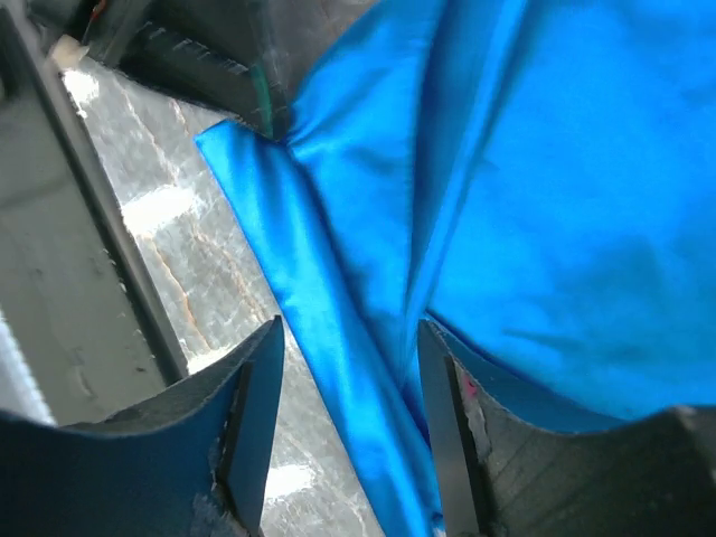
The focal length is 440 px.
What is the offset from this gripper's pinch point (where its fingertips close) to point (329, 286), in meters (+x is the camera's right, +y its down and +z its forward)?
(-0.011, -0.013, 0.059)

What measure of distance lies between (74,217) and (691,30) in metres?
0.33

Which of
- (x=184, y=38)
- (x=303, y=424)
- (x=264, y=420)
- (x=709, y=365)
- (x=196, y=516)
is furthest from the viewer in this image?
(x=303, y=424)

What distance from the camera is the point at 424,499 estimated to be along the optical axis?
228 mm

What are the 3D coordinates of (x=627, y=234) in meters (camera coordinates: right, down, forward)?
(0.116, -0.015, 0.185)

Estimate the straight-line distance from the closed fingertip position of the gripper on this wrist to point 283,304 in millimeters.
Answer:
82

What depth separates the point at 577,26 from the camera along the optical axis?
0.17m

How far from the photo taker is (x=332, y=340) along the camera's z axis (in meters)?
0.21

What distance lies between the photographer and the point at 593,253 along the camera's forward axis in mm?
191

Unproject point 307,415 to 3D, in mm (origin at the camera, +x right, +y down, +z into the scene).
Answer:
(-29, 86, 256)

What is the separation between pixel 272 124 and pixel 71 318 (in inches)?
8.03

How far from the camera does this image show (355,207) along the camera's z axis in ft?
0.67

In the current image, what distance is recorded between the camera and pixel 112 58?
153 millimetres

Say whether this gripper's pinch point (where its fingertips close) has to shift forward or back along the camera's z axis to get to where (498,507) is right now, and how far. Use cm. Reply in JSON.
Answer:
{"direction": "back", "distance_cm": 8.0}

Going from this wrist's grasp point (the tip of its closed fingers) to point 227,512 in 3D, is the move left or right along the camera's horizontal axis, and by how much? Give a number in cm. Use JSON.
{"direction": "left", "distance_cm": 2.3}

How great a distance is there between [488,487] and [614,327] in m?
0.15

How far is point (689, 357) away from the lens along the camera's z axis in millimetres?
188

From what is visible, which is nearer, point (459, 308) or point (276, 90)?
point (276, 90)

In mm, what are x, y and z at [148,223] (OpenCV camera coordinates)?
(-124, -28, 260)

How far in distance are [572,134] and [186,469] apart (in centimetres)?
18.8

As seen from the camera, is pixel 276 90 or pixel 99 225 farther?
pixel 99 225

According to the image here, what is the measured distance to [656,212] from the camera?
18.0 cm

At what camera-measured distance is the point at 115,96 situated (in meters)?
0.25

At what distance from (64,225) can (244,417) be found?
0.25m

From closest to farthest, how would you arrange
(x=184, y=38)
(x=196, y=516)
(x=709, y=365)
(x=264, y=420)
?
(x=196, y=516)
(x=264, y=420)
(x=184, y=38)
(x=709, y=365)

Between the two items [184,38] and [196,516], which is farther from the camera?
[184,38]

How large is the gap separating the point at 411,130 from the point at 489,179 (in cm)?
4.2
